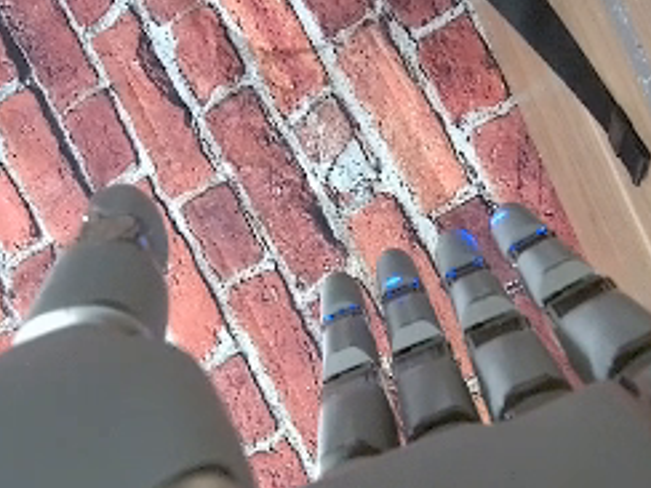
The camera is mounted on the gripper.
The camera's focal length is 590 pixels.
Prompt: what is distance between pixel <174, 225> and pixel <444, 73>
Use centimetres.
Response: about 30.6 centimetres

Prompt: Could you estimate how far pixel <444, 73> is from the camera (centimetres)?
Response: about 57.3 centimetres

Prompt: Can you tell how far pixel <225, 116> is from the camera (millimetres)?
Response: about 618 millimetres

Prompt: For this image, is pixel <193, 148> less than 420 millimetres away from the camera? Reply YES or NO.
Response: NO

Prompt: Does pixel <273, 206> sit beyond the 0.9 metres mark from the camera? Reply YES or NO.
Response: NO

